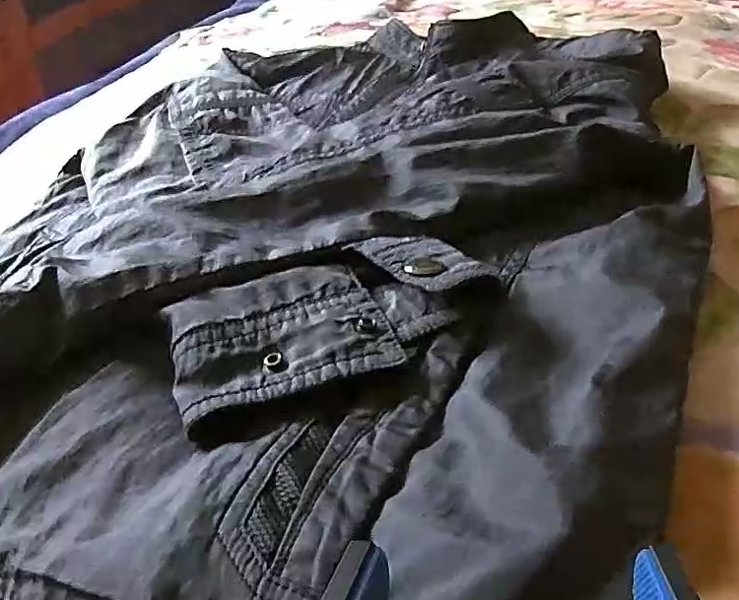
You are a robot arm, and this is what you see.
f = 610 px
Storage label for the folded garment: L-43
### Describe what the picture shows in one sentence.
A dark, wrinkled jacket with a snap-fastened cuff lies on a floral-patterned cover, with two blue gripper tips at the bottom edge.

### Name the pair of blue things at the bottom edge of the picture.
the gripper's tips

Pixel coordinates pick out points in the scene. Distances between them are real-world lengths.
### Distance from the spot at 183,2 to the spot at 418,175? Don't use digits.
sixty-seven inches

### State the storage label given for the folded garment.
The storage label for the folded garment is L-43.

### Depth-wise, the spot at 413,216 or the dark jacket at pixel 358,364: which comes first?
the dark jacket at pixel 358,364

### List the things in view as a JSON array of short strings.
["dark jacket", "floral bedding", "blue gripper tips"]

